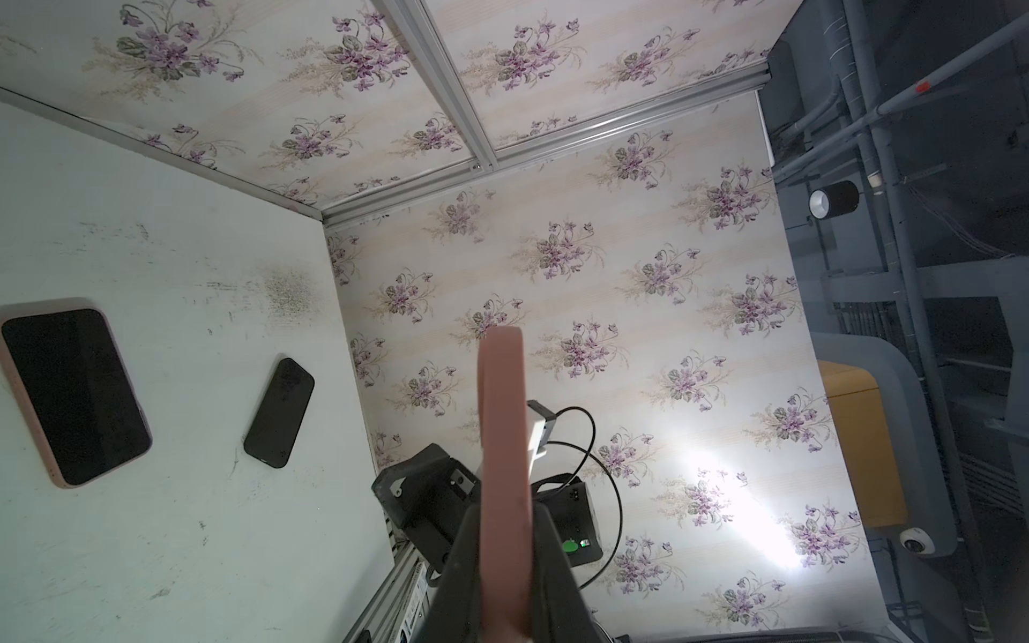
| grip width for the black phone @ 269,440 (cm) | 6.8 |
